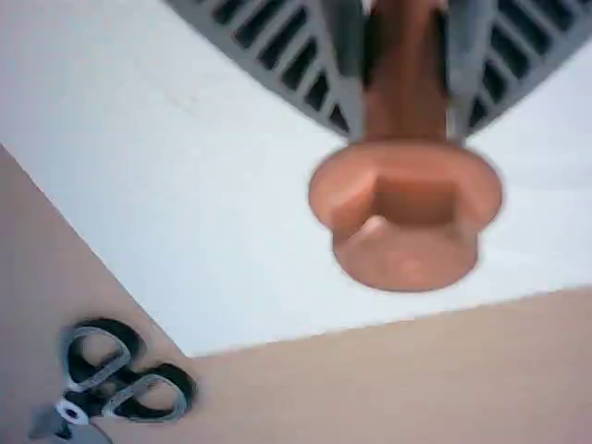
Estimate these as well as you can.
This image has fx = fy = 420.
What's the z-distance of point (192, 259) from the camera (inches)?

around 10.2 in

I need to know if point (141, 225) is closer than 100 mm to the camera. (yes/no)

no

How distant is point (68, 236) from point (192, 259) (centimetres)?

around 7.5 cm

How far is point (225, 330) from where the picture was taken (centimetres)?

around 26.8 cm

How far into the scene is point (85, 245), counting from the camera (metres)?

around 0.255 m

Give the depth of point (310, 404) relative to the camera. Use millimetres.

around 269 mm

